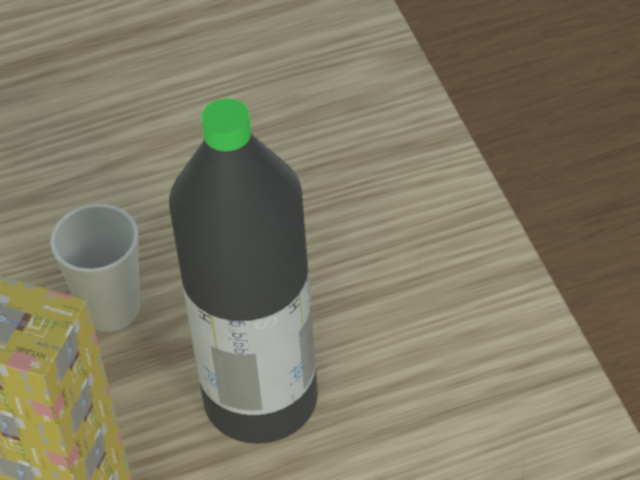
How far away does point x=209, y=381 sit from the point where this was shot? Answer in metres.
Around 1.23 meters

Which of these is closer to the viewer: the cup @ x=98, y=248 or the bottle @ x=245, y=280?
The bottle

Give me the range from the camera to point x=253, y=421. Answer in metres.
Around 1.24 meters

